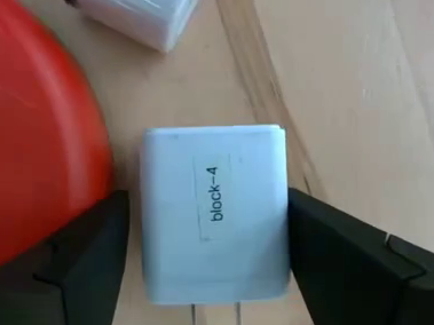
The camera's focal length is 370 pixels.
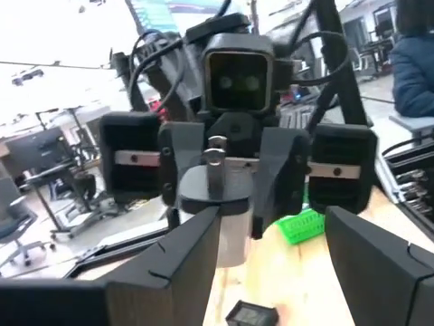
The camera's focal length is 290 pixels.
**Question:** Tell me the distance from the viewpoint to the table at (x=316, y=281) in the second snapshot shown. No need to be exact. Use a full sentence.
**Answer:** From the lens, the table at (x=316, y=281) in the second snapshot shown is about 39 cm away.

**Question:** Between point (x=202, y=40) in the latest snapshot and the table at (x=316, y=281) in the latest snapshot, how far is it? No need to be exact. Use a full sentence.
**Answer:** A string stretched from the table at (x=316, y=281) in the latest snapshot to point (x=202, y=40) in the latest snapshot would measure 33 cm.

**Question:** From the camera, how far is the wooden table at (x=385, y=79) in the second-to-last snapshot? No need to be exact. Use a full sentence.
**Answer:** Looking through the camera, the wooden table at (x=385, y=79) in the second-to-last snapshot is about 13 cm away.

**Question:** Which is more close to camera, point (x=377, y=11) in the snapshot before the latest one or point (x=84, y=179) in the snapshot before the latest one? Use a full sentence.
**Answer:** Of point (x=84, y=179) in the snapshot before the latest one and point (x=377, y=11) in the snapshot before the latest one, the one nearer the lens is point (x=84, y=179) in the snapshot before the latest one.

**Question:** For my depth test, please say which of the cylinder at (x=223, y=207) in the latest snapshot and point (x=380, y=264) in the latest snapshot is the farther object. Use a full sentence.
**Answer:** Given the cylinder at (x=223, y=207) in the latest snapshot and point (x=380, y=264) in the latest snapshot, the farther one from the lens is the cylinder at (x=223, y=207) in the latest snapshot.

